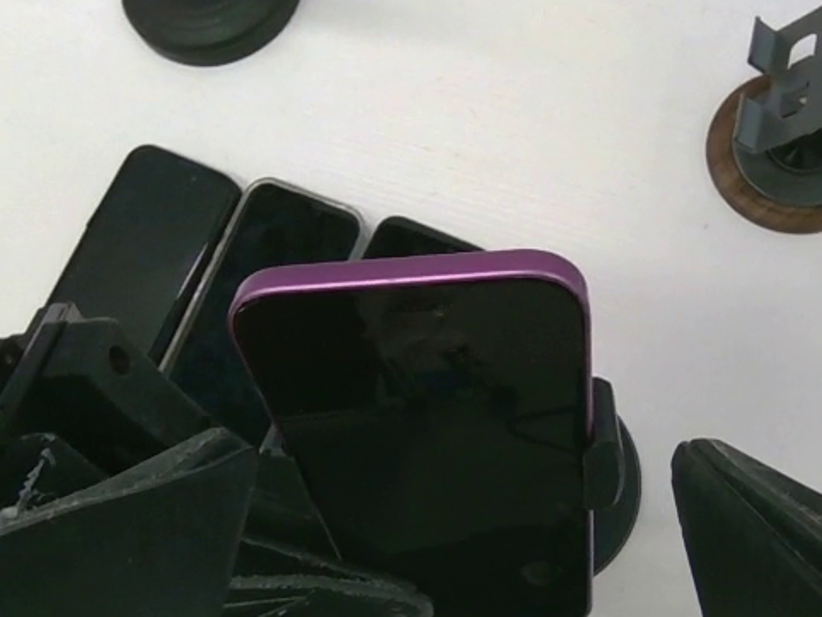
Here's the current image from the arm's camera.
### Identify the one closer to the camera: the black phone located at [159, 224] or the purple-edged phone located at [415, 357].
The purple-edged phone

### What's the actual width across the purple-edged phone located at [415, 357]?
7.4 centimeters

